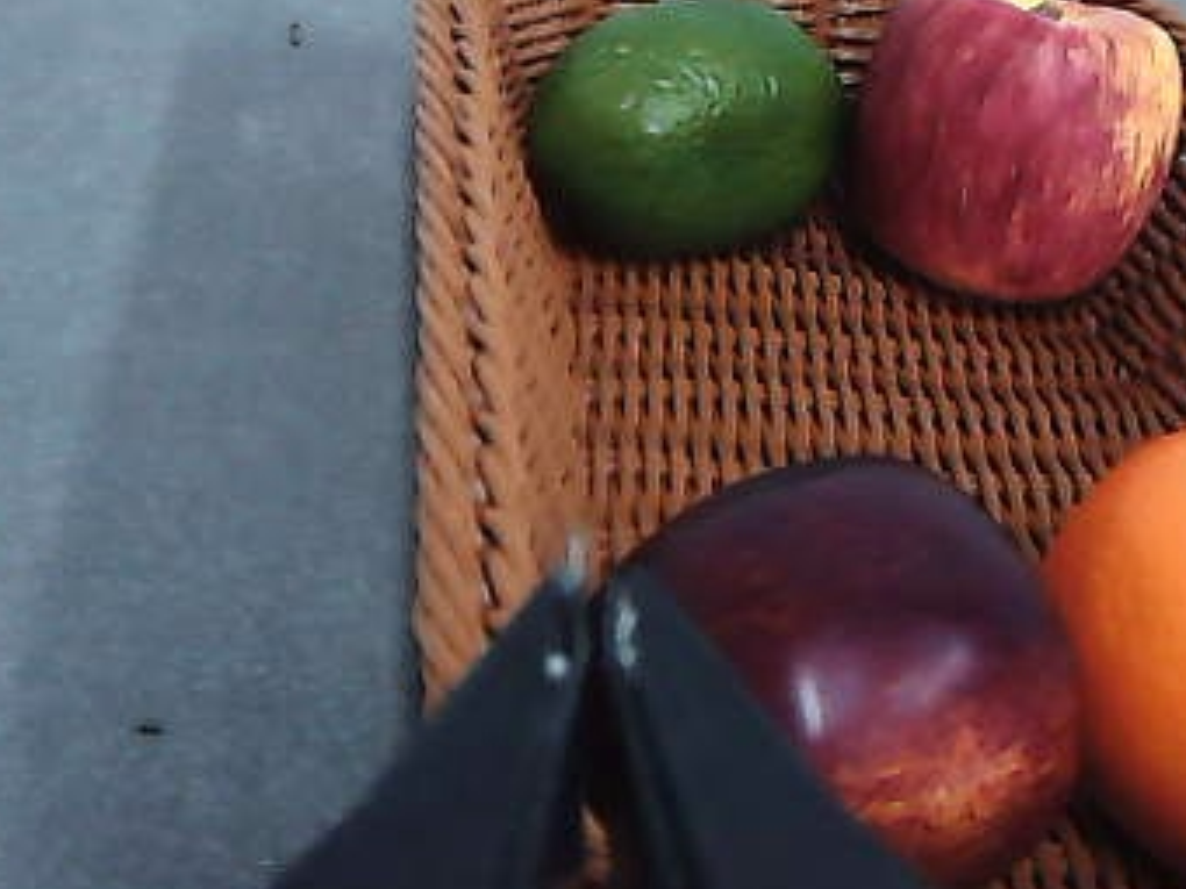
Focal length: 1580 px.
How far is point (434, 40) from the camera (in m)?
0.33
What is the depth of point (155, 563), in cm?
28.1
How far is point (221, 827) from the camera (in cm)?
23.8
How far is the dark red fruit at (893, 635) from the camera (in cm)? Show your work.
Physical span ≈ 5.8 cm
Endpoints: (752, 483), (1060, 815)
Span in pixels = √((1060 - 752)² + (815 - 483)²) = 453 px
Depth = focal length · physical span / span in pixels = 1580 · 5.8 / 453 = 20.2 cm
